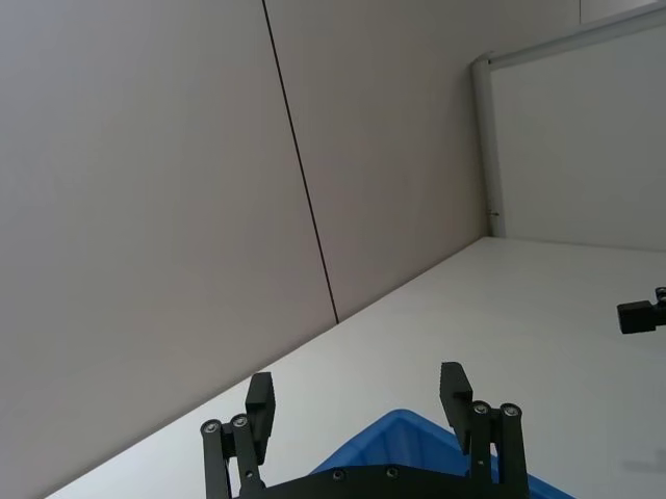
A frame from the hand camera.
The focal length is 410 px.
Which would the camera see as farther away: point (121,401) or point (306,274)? Point (306,274) is further.
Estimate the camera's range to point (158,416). Roughly 47.5 cm from the viewpoint.
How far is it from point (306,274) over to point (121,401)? I get 27.8 cm.
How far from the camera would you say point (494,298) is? 61.1 cm or so.
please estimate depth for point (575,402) It's 39.0 cm away.
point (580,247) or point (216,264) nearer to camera Point (216,264) is nearer the lens.
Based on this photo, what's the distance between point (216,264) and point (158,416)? About 18.9 cm, straight-line.
